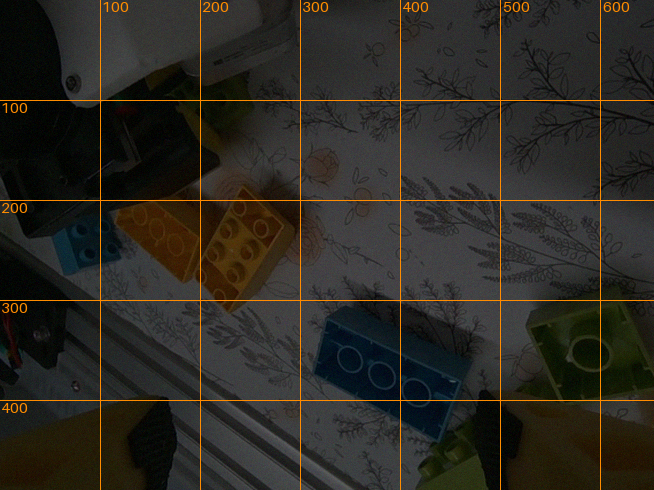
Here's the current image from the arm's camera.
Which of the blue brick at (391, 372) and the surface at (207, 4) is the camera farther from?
blue brick at (391, 372)
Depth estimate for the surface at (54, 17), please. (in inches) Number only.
5.4
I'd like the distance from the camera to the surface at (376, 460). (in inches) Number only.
9.1
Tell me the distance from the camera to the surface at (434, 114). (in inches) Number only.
7.3
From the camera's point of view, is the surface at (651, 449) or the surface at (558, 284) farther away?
surface at (558, 284)
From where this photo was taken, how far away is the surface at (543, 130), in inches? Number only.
6.6
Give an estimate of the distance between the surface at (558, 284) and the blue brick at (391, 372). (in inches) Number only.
3.0
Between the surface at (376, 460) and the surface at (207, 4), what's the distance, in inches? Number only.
8.5
